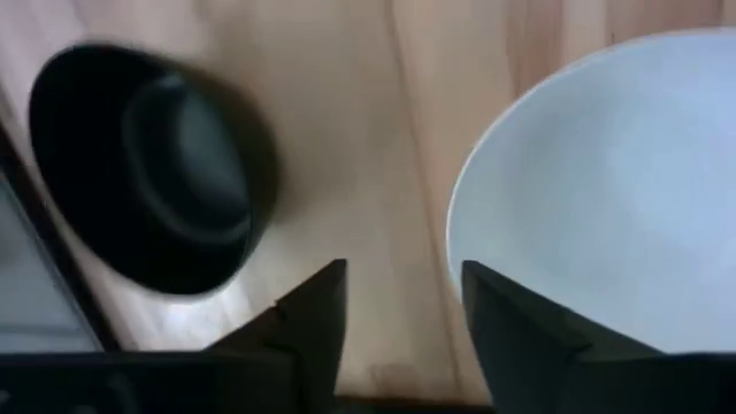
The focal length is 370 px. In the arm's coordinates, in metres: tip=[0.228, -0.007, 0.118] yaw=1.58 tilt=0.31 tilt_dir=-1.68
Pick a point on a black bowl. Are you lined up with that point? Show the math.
Black bowl: at (155, 167)
Where the gripper would land: (452, 179)
Error right in the picture ~ -0.225 m
Error up in the picture ~ -0.003 m
Picture right, in the arm's axes = (cos(yaw), sin(yaw)) = (cos(1.58), sin(1.58)) = (-0.009, 1.000)
Picture up, in the arm's axes = (-sin(yaw), cos(yaw)) = (-1.000, -0.009)
Move = error right * picture right + error up * picture up = -0.225 * (-0.009, 1.000) + (-0.003) * (-1.000, -0.009) = (0.005, -0.225) m
Goal = tip + move = (0.228, -0.007) + (0.005, -0.225) = (0.233, -0.232) m
Length of the move = sqrt(0.005**2 + (-0.225)**2) = 0.225 m
Lined up (within 0.02 m)? 0.225 >= 0.02, so no
